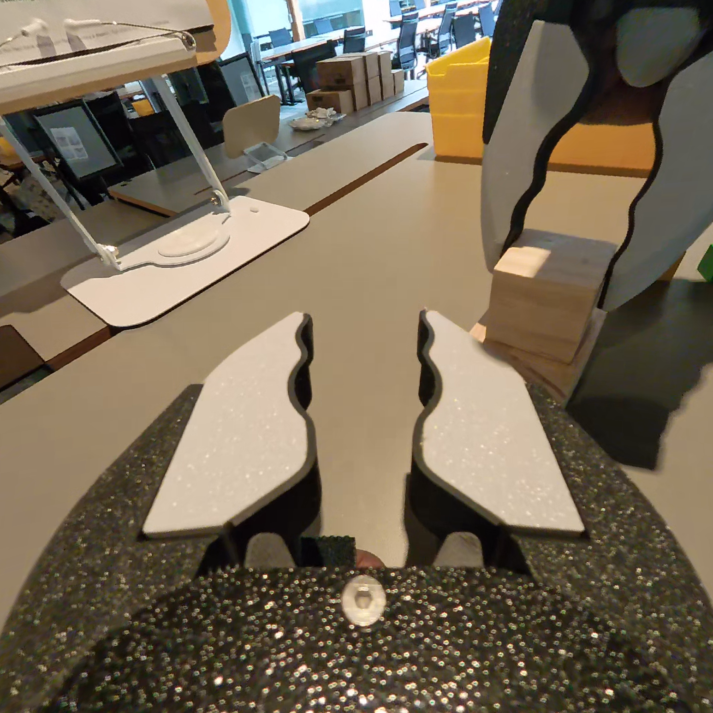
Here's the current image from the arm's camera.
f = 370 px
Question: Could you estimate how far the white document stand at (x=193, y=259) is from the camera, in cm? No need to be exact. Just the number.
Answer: 37

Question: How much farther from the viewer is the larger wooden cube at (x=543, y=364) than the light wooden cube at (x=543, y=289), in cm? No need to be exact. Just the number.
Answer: 2

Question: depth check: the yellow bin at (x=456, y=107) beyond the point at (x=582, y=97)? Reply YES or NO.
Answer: YES

